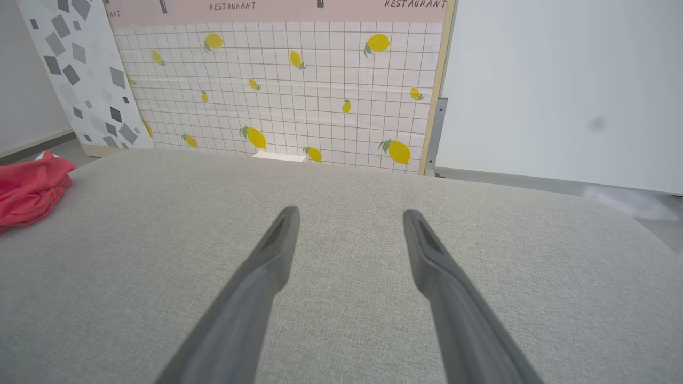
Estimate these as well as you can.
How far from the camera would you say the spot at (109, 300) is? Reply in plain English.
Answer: Close to 25.9 centimetres.
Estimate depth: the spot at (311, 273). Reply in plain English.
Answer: 28.2 centimetres, roughly.
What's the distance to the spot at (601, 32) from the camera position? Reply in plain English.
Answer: Approximately 74.8 centimetres.
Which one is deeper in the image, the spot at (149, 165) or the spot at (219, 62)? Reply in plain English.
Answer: The spot at (219, 62) lies farther out.
